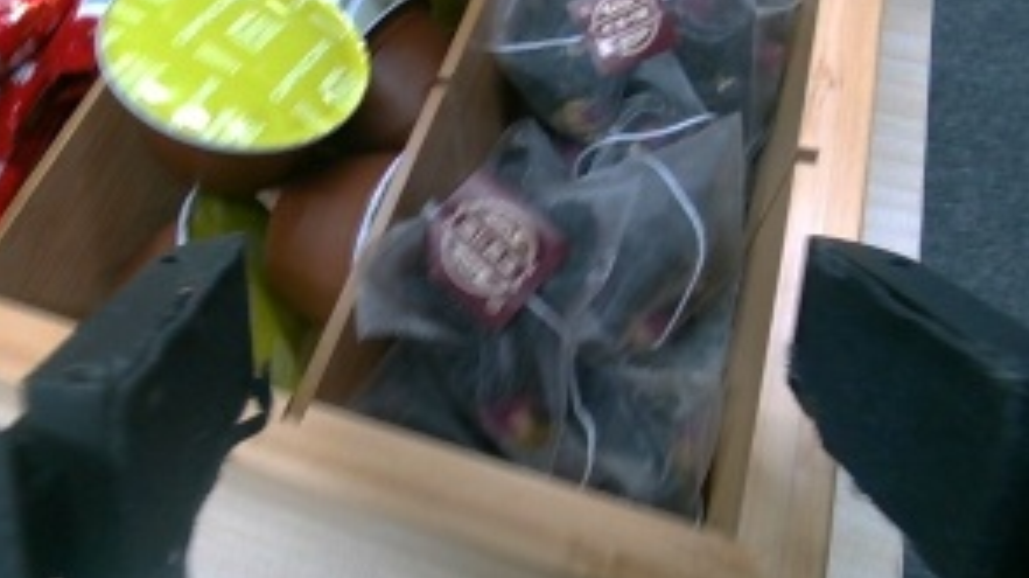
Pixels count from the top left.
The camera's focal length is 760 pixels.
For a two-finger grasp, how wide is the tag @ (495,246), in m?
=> approximately 0.024 m
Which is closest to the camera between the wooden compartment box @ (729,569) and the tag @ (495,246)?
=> the wooden compartment box
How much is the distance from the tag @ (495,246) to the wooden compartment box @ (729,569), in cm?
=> approximately 6.6 cm
